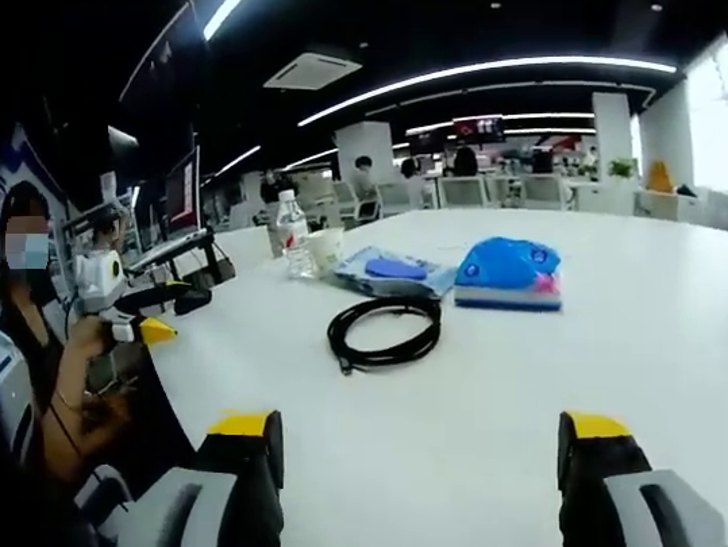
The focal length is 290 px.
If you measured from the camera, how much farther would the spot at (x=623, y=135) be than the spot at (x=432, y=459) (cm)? 282.1 cm.
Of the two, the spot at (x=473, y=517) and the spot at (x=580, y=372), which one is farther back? The spot at (x=580, y=372).
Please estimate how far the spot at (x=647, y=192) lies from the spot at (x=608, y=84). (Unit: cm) 282.7 cm.
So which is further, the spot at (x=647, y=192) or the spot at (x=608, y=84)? The spot at (x=608, y=84).
